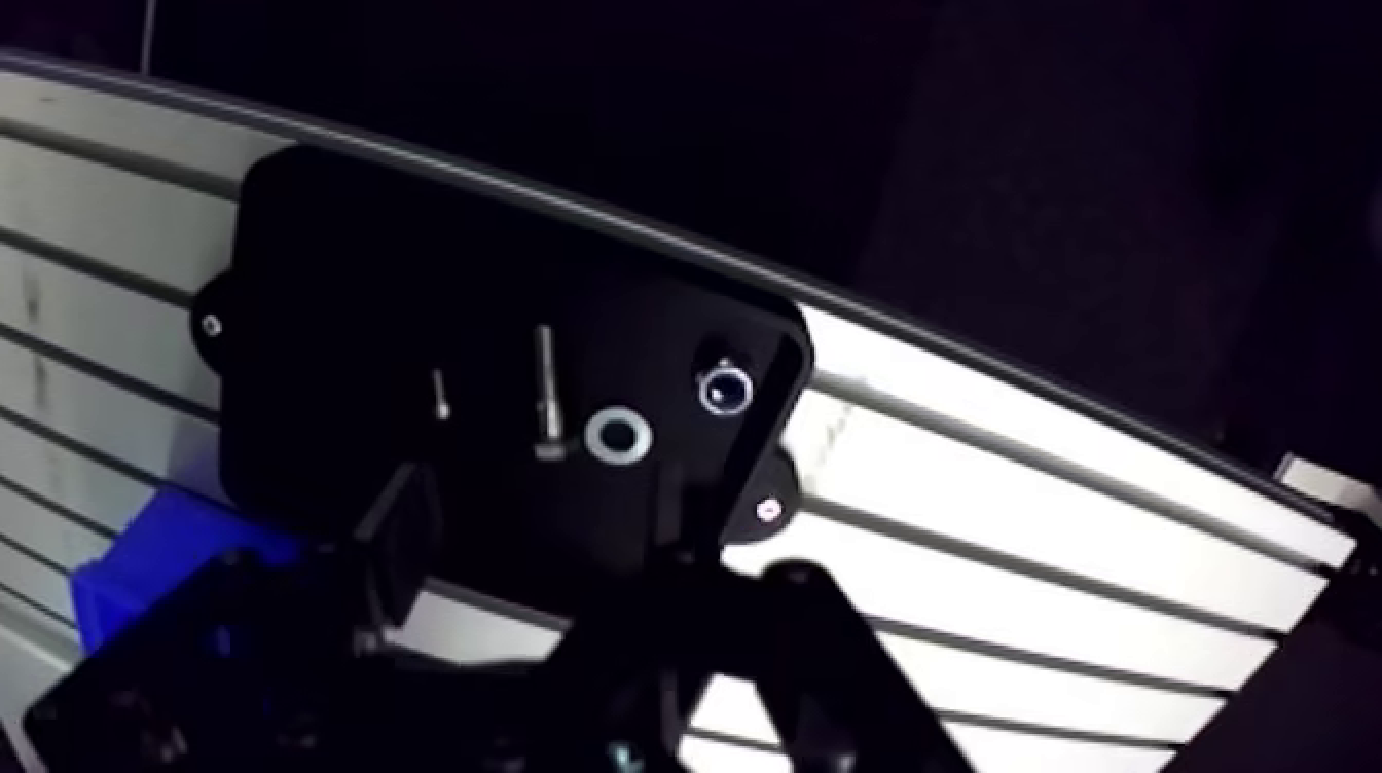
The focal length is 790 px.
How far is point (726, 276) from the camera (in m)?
0.252
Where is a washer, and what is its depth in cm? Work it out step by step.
Position in the image: (617, 434)
Opposite edges: (583, 435), (652, 435)
Size in the image = 652 - 583 = 69 px
True size ≈ 2.5 cm
Distance from the camera = focal length * true size / size in the image = 790 * 2.5 / 69 = 28.6 cm
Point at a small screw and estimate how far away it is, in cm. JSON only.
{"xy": [441, 395], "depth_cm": 27.0}
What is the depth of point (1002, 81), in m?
1.061
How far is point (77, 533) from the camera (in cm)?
32.4
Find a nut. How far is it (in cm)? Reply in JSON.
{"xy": [720, 387], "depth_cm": 26.4}
